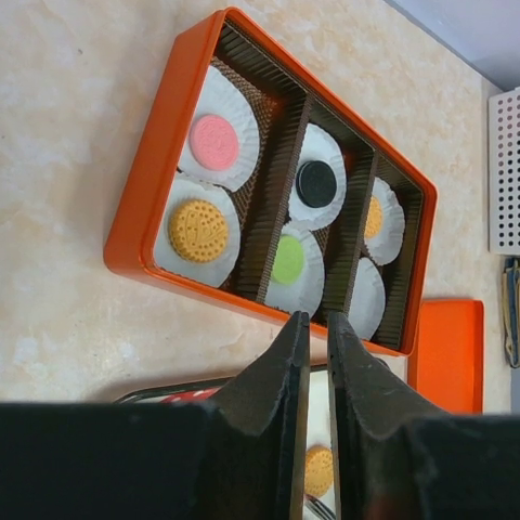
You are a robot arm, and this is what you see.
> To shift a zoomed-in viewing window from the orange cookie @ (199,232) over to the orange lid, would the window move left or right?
Right.
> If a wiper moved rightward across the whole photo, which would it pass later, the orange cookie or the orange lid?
The orange lid.
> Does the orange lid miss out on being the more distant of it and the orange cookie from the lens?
No.
